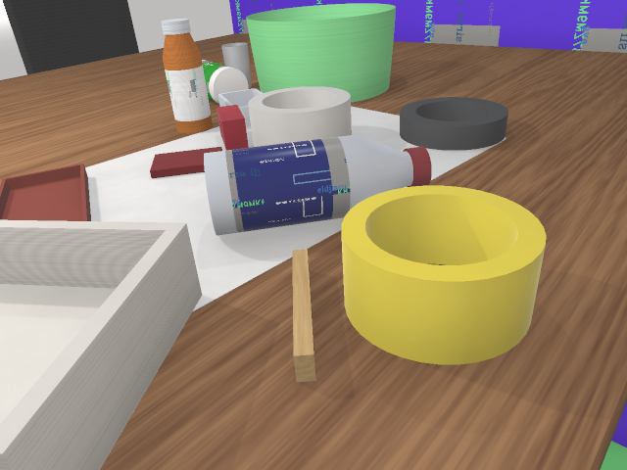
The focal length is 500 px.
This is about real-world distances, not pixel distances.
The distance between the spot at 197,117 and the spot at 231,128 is 87 millimeters.
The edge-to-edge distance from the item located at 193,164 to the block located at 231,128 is 9 millimeters.
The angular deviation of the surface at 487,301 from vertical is 0°.
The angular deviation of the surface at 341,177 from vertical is 23°.
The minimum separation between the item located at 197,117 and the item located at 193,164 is 86 millimeters.
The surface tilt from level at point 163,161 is 0°.
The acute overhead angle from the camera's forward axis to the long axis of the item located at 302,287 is 0°.
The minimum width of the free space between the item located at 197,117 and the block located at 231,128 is 27 millimeters.
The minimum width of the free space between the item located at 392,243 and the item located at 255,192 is 41 millimeters.
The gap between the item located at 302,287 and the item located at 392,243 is 19 millimeters.
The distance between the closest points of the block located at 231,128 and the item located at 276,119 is 6 millimeters.
